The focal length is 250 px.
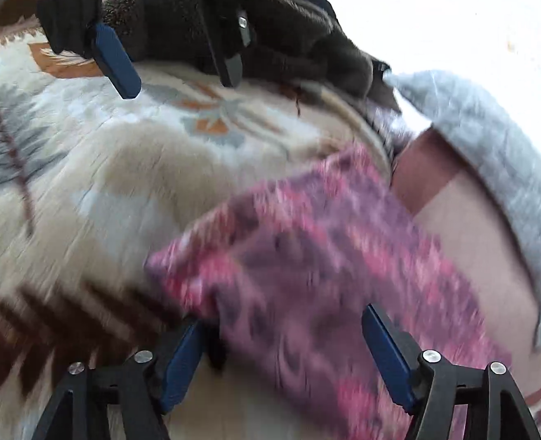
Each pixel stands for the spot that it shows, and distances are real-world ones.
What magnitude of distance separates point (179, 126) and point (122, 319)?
0.504 ft

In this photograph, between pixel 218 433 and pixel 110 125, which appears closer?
pixel 218 433

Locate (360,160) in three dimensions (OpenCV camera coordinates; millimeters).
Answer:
(109, -74, 291)

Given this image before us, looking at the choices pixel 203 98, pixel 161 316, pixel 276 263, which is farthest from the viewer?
pixel 203 98

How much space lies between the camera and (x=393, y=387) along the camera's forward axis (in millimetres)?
68

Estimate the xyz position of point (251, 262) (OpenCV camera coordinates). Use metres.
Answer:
(-0.010, 0.023, 0.135)

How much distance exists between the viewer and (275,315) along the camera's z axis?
120 millimetres

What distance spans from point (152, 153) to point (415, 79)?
396 mm

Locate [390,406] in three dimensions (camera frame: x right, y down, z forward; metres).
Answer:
(0.071, 0.111, 0.108)

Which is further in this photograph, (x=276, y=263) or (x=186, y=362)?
(x=276, y=263)

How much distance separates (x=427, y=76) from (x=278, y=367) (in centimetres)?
43.9

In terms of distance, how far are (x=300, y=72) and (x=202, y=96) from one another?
20.3 cm

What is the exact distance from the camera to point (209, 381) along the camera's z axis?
0.099 metres

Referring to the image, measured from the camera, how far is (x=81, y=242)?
97 mm

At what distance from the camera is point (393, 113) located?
49.6 centimetres

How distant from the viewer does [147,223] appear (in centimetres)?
12.3

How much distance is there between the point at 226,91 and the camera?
0.933ft

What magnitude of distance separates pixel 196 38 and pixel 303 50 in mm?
189

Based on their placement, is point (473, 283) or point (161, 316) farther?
point (473, 283)

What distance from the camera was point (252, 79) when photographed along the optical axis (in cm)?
33.6

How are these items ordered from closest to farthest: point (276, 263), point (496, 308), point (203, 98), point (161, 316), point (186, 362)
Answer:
point (186, 362) < point (161, 316) < point (276, 263) < point (203, 98) < point (496, 308)

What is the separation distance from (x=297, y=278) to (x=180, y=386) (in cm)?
8.8

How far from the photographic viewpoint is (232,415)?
0.093 metres
